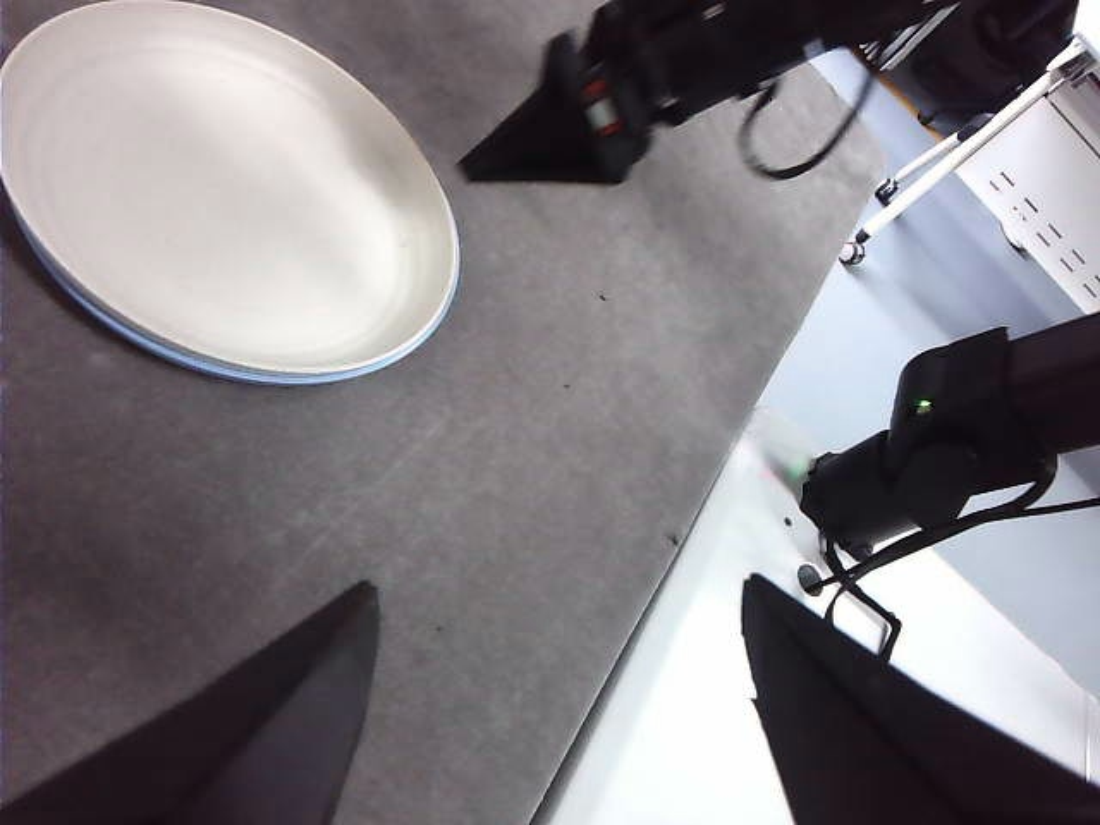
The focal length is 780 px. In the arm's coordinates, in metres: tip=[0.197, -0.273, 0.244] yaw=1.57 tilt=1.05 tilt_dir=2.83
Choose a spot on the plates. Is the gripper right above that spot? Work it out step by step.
Plates: pixel (226, 189)
Going straight down, the gripper lands at: (285, 807)
Gap right in the picture ≈ -0.085 m
Gap up in the picture ≈ 0.257 m
Picture right, in the arm's axes = (cos(yaw), sin(yaw)) = (cos(1.57), sin(1.57)) = (0.001, 1.000)
Picture up, in the arm's axes = (-sin(yaw), cos(yaw)) = (-1.000, 0.001)
Move = gap right × picture right + gap up × picture up = -0.085 × (0.001, 1.000) + 0.257 × (-1.000, 0.001) = (-0.257, -0.085) m
New position = tip + move = (0.197, -0.273) + (-0.257, -0.085) = (-0.060, -0.358) m
Distance to move = √((-0.257)² + (-0.085)²) = 0.271 m
Lined up (within 0.02 m)? 0.271 ≥ 0.02, so no
